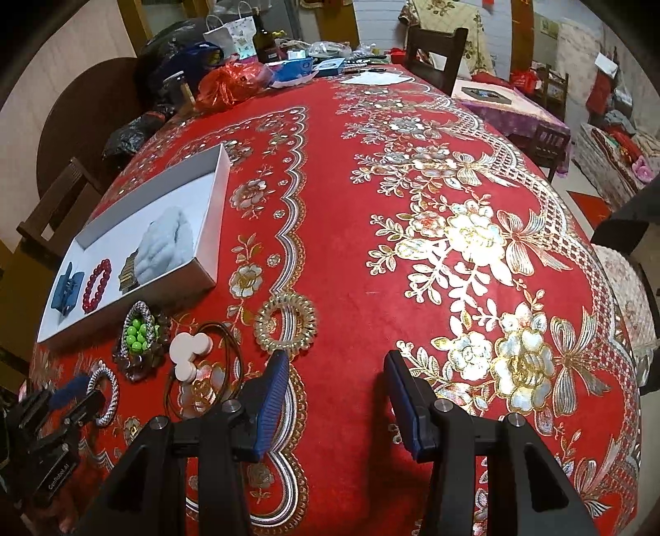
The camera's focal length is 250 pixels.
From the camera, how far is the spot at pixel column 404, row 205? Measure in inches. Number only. 7.8
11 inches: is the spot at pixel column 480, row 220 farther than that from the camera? no
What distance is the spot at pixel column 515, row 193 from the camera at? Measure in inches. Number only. 7.5
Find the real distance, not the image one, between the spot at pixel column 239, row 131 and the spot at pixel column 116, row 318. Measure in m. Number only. 0.370
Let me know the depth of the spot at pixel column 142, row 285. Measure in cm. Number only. 15.4
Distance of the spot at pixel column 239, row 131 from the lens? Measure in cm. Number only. 36.8
